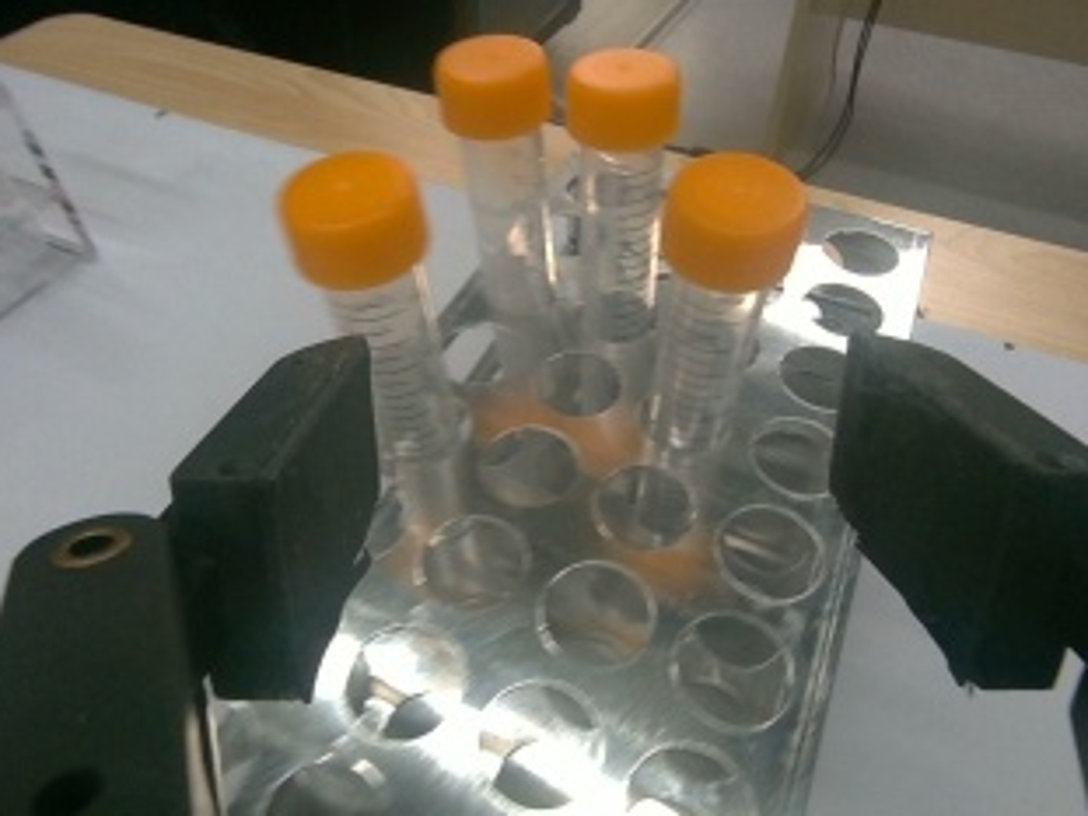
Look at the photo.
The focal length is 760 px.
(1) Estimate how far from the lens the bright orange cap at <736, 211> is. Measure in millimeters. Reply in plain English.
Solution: The bright orange cap at <736, 211> has a depth from the camera of 109 mm.
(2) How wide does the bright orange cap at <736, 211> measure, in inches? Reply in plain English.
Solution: Width-wise, the bright orange cap at <736, 211> comes in at 0.8 in.
